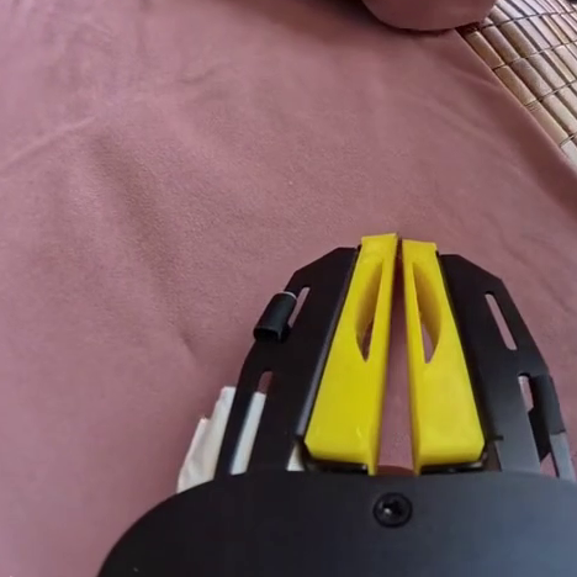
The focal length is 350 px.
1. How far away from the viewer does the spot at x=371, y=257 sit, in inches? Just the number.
4.3
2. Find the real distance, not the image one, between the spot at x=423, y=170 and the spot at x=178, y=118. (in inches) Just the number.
5.4
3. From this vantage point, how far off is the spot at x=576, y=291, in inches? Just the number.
5.9
